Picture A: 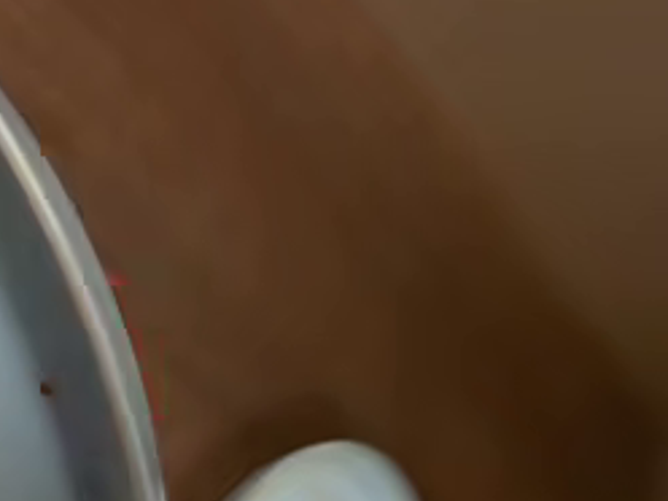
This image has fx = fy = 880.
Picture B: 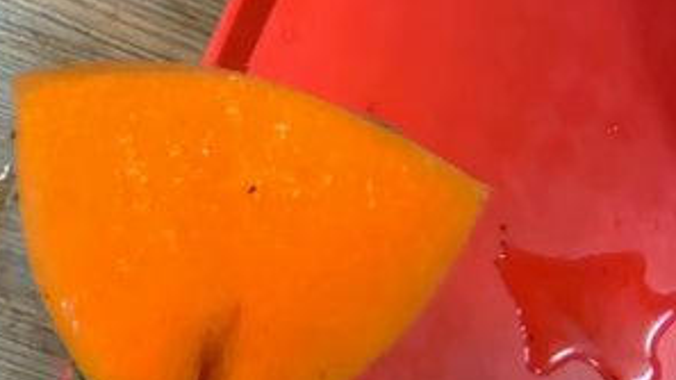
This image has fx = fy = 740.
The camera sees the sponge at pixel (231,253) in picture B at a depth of 9.1 cm.
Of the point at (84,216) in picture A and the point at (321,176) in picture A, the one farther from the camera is the point at (321,176) in picture A.
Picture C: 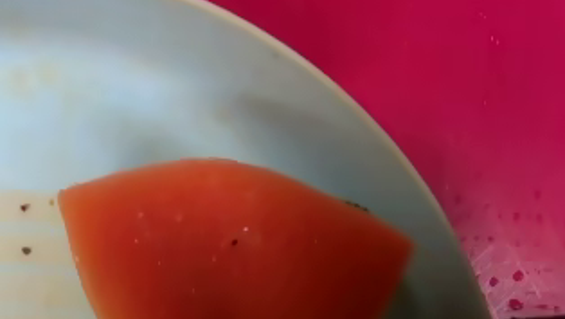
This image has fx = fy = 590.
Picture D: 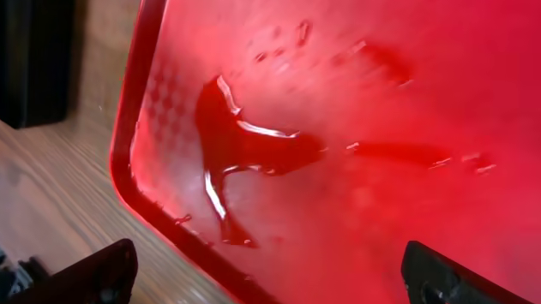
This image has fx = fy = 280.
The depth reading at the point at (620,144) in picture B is 26.0 cm.
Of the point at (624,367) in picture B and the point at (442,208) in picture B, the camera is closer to the point at (442,208) in picture B.
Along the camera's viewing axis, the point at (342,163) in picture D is 18.5 cm out.
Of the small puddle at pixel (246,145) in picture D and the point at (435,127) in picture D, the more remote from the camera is the small puddle at pixel (246,145) in picture D.
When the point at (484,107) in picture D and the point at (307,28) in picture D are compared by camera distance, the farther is the point at (307,28) in picture D.
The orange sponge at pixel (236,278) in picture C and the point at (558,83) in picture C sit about 10.2 cm from each other.
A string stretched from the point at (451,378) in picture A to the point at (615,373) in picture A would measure 26.6 cm.
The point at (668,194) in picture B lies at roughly 26.4 cm from the camera.
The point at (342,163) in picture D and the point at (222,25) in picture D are 14.2 cm apart.
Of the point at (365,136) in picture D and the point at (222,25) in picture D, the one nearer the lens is the point at (365,136) in picture D.
